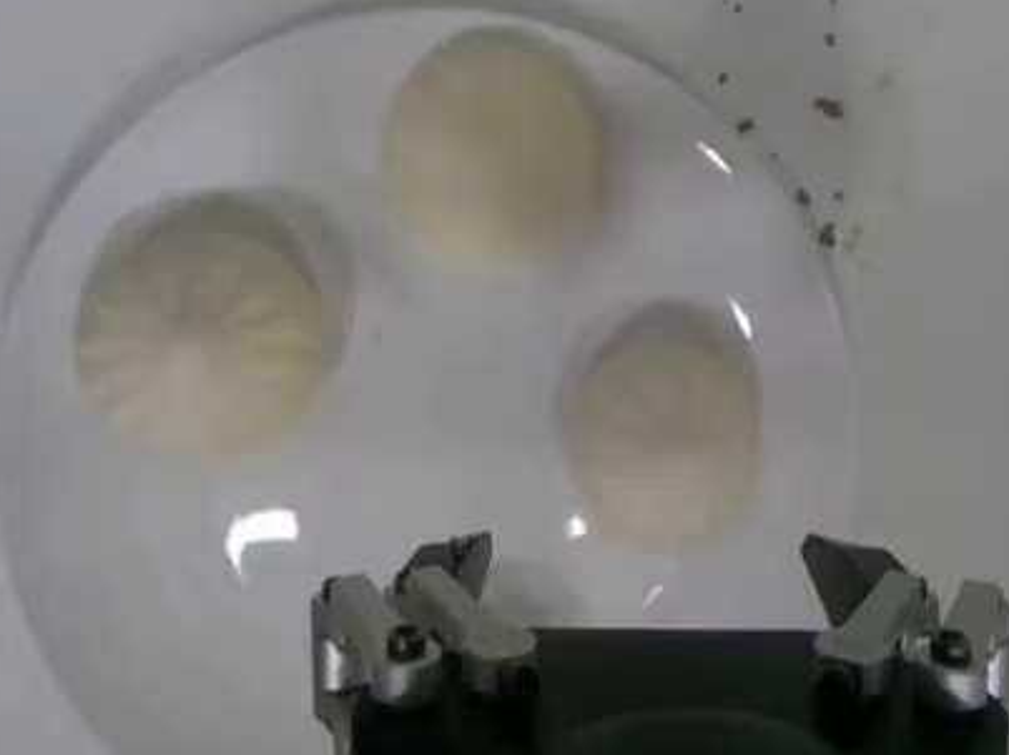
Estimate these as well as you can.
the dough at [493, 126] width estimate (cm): 8
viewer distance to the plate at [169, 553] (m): 0.30
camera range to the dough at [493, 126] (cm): 31
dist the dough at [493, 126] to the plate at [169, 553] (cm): 20
